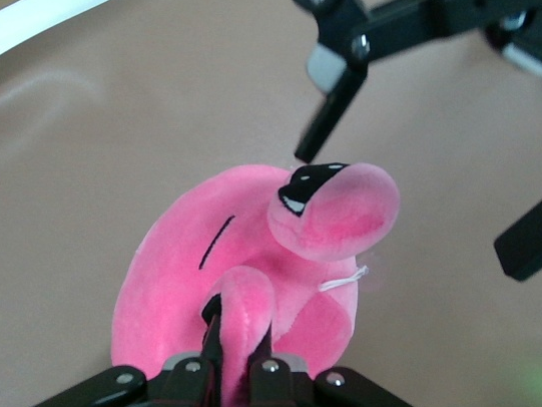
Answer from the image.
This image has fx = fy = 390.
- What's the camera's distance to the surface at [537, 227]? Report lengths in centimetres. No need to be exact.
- 18 centimetres
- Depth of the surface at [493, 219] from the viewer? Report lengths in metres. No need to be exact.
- 0.70 metres
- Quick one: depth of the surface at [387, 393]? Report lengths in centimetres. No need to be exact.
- 10 centimetres
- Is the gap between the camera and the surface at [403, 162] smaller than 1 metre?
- yep
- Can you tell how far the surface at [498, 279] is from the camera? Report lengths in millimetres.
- 667 millimetres
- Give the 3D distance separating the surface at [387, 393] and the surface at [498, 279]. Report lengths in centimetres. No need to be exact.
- 67 centimetres
